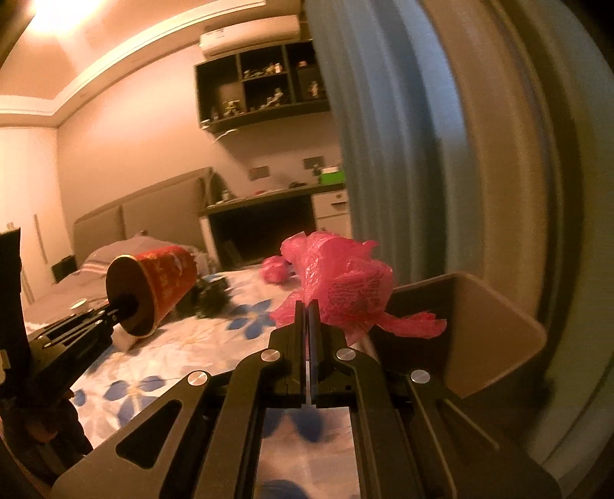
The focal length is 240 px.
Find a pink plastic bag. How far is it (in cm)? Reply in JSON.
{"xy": [273, 271], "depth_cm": 45.3}
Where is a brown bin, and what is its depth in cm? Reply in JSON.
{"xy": [484, 357], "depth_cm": 28.5}
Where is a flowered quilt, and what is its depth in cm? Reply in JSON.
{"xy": [137, 375], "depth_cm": 22.9}
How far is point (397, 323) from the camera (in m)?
0.138
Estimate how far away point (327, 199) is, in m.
1.363
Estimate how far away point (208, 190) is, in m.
1.647
